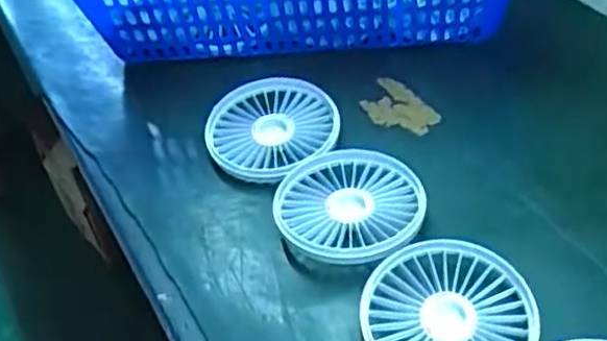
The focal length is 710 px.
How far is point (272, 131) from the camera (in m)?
0.467
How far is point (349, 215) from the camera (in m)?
0.417
